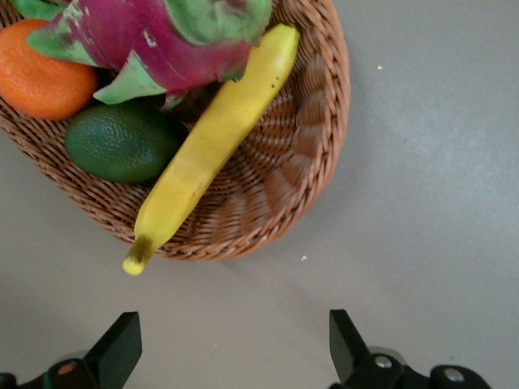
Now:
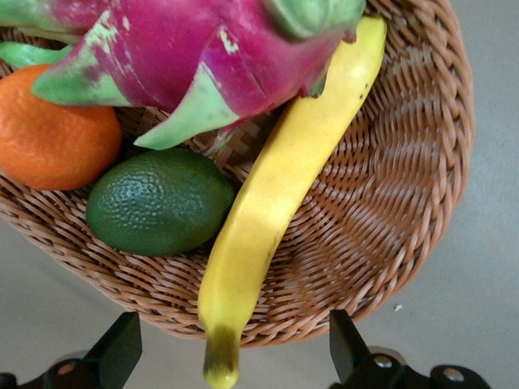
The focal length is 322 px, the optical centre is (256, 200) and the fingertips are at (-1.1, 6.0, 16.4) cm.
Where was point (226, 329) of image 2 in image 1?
[146, 238]
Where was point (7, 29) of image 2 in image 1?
out of view
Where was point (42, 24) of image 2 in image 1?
out of view
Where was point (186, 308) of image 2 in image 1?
[131, 224]
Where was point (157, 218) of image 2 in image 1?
[111, 153]
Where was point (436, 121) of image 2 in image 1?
[322, 116]
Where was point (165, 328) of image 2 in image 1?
[114, 235]
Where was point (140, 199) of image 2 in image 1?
[100, 136]
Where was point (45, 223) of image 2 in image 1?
[34, 143]
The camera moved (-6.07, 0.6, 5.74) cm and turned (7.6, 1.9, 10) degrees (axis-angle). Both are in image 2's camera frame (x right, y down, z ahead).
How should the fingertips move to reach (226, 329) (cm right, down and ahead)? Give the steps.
In image 1: (146, 238)
Lens distortion: small
With the camera's turn undone = (146, 238) rotated by (-7.6, -1.9, -10) degrees = (143, 303)
Parallax in x = 143 - 226 = -83 px
Pixels from centre = 143 - 256 = -113 px
Depth = (focal length * move right - pixels from centre * move ahead) / parallax = (322 * (-6.07) - (-113) * 5.74) / (-83) = (-1954.54 - (-648.62)) / (-83) = -1305.92 / (-83) = 15.7 cm
Right of the camera = (x - centre x) * depth / focal length = (226 - 256) * 15.7 / 322 = -1.5 cm
Down from the camera = (y - centre y) * depth / focal length = (329 - 200) * 15.7 / 322 = 6.3 cm
Offset = (right, down, depth) - fingertips = (-1.5, 6.3, 15.7) - (-1.1, 6.0, 16.4) = (-0.4, 0.3, -0.7) cm
Between the fingers? yes
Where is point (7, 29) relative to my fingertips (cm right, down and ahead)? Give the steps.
In image 1: out of view, so can't triangulate
Depth ~ 18.2 cm
Right of the camera ~ -14.2 cm
Down from the camera ~ -9.8 cm
Offset = (right, down, depth) - fingertips = (-14.2, -9.8, 18.2) - (-1.1, 6.0, 16.4) = (-13.1, -15.8, 1.8) cm
Between the fingers? no
